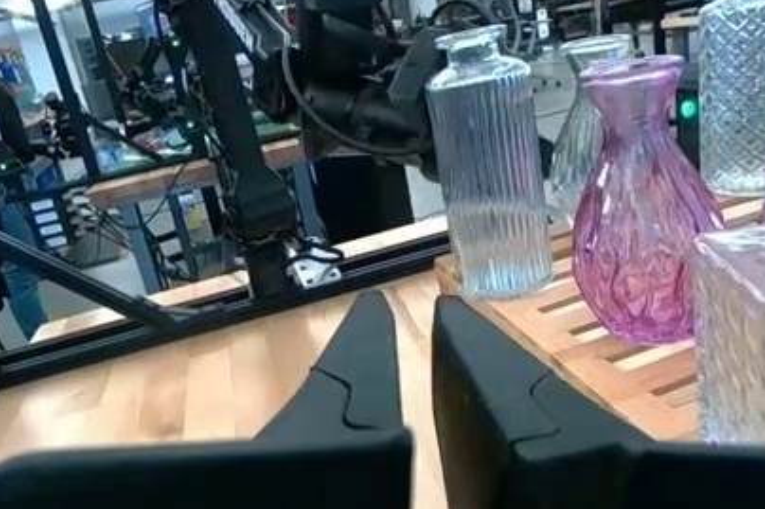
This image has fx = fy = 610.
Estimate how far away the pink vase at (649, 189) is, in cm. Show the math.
Actual size ≈ 11.6 cm
Edge pixels: (643, 341), (655, 57)
Apparent size = √((655 - 643)² + (341 - 57)²) = 284 px
Depth = focal length × actual size / apparent size = 610 × 11.6 / 284 = 24.9 cm
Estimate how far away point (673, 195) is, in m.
0.243
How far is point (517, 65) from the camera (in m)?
0.293
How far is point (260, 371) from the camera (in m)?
0.639
